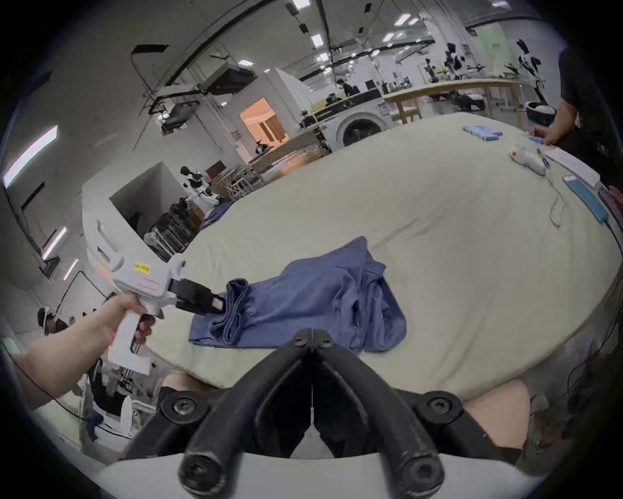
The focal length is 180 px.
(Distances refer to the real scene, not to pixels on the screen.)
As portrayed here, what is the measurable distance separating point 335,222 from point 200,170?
6004mm

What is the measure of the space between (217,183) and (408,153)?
4905mm

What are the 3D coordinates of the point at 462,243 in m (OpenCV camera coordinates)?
(0.227, -0.009, 0.216)

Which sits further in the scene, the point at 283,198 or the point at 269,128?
the point at 269,128

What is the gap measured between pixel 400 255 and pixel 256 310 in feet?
0.849

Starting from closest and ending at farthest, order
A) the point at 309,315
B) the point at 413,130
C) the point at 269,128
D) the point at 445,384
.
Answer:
the point at 445,384 → the point at 309,315 → the point at 413,130 → the point at 269,128

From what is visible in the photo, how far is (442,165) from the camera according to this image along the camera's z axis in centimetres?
37.8

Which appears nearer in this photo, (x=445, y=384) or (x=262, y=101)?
(x=445, y=384)

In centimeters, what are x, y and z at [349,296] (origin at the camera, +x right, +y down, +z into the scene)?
(5.0, 6.1, 23.4)

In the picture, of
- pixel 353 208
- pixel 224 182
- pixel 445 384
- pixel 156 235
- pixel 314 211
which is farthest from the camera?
pixel 224 182

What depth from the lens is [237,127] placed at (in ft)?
17.353

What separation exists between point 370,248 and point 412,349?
0.184m

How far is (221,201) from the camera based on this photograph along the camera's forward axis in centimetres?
367.3

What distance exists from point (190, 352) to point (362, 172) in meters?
0.727

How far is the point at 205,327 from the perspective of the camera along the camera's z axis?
36.3 cm

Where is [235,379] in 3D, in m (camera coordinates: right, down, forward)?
(-0.127, 0.217, 0.243)

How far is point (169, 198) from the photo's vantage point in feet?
14.192

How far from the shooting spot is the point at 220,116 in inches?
183.67

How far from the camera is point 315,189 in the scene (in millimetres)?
652

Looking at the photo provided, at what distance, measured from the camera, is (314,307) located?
0.250 meters

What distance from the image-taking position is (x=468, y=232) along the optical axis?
22.2 centimetres

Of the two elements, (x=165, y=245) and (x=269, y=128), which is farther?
(x=269, y=128)

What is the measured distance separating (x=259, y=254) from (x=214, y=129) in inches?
259.56
